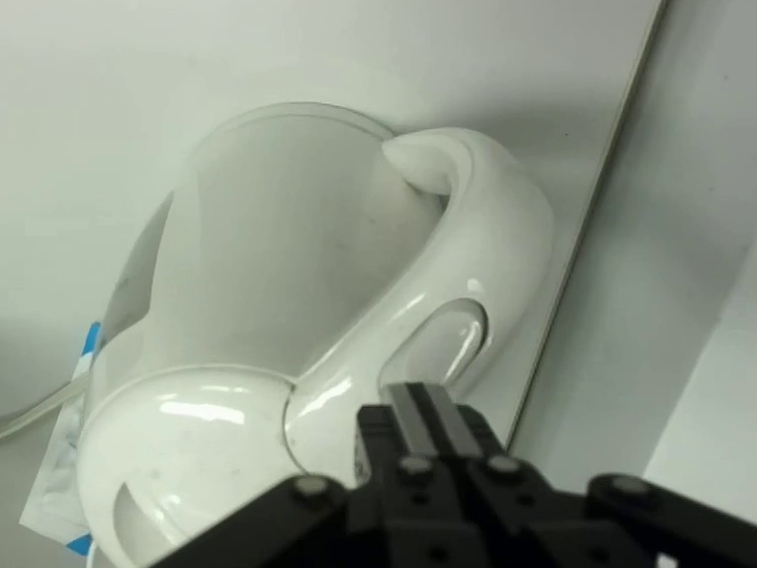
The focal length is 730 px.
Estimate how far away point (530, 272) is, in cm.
18.7
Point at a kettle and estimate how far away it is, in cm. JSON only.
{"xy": [332, 273], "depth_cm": 23.8}
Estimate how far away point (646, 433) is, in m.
0.301
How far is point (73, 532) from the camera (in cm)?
55.5
